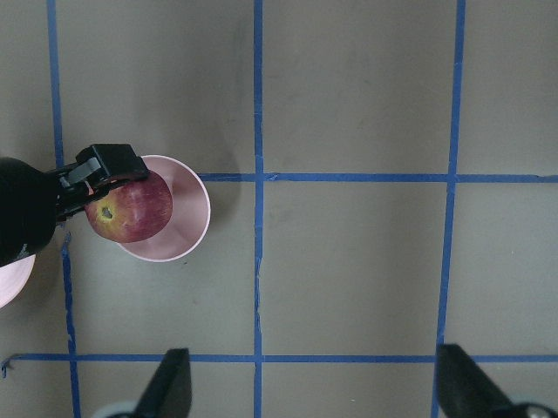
Please verify whether the lens is less than 20 centimetres from the point at 425,184. Write 1 for yes and 0 for no.
0
Depth estimate for the point at 298,287, please. I need it in centimetres.
52.1 centimetres
In three-dimensional space, how far apart are the point at 105,105 and the point at 384,389, in centimetres?
51.1 centimetres
Kindly provide the distance between the point at 299,28 and the point at 298,287. I need it in centimetres.
31.7 centimetres
Could you estimate how far the point at 364,67 is from the camera, in centimetres?
47.9 centimetres
What depth would a depth sensor at the camera report for the point at 448,314, in centimetres?
52.6 centimetres
How far does the camera sit from the point at 105,105, in centimetres?
48.6 centimetres
